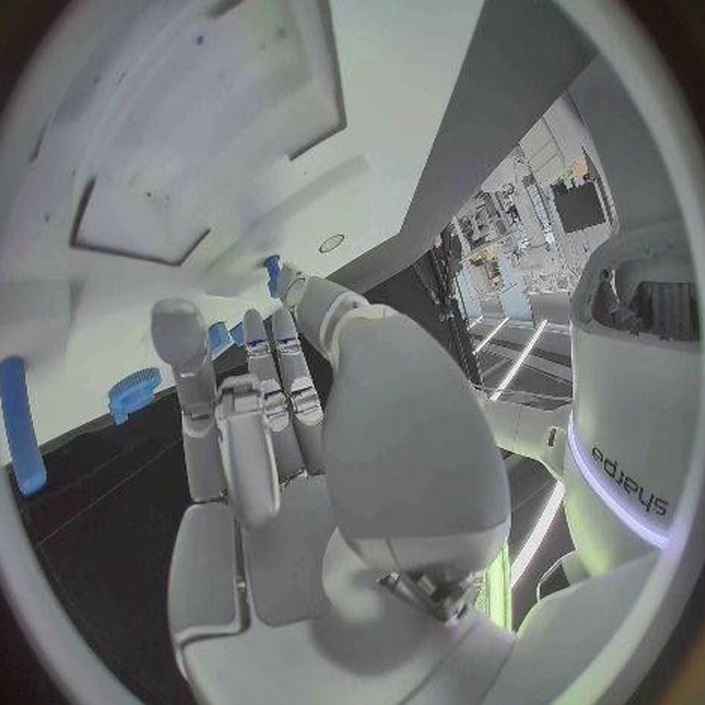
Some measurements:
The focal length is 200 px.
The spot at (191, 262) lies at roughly 2.9 in from the camera.
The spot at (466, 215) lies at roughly 99.6 in from the camera.
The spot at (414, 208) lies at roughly 7.4 in from the camera.
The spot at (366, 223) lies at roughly 6.2 in from the camera.
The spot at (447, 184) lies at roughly 6.6 in from the camera.
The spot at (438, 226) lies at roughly 12.7 in from the camera.
